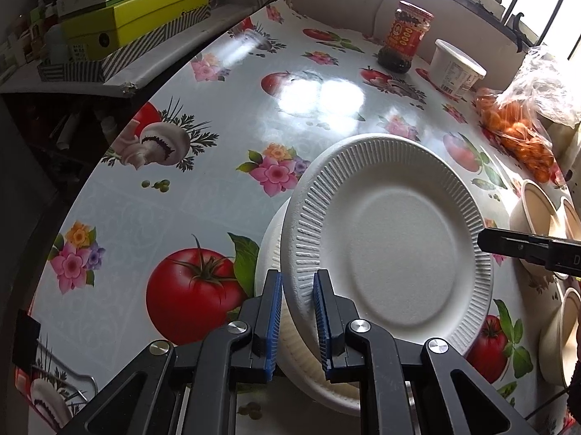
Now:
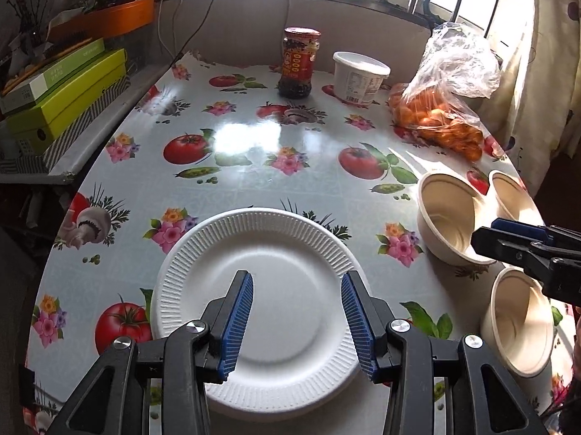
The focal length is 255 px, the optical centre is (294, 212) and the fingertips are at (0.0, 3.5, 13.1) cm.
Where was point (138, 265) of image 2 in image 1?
[227, 203]
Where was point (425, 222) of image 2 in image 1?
[528, 226]
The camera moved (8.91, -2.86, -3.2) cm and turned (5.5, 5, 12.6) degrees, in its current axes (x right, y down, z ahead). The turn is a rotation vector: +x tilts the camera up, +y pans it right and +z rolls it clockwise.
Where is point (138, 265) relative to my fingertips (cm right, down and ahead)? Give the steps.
Same point in image 1: (227, 203)
Lens distortion: too large to triangulate
Estimated depth ≈ 21.3 cm
Right of the camera ≈ -15.3 cm
Down from the camera ≈ 5.2 cm
Offset = (right, down, depth) − fingertips = (-15.3, 5.2, 21.3) − (0.0, 3.5, 13.1) = (-15.3, 1.7, 8.2) cm
Is that point where the fingertips would close? no
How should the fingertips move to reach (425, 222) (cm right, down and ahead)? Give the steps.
Same point in image 1: (528, 226)
Lens distortion: too large to triangulate
Estimated depth ≈ 22.4 cm
Right of the camera ≈ 12.7 cm
Down from the camera ≈ 0.9 cm
Offset = (right, down, depth) − fingertips = (12.7, 0.9, 22.4) − (0.0, 3.5, 13.1) = (12.7, -2.6, 9.3) cm
Is that point where the fingertips would close? no
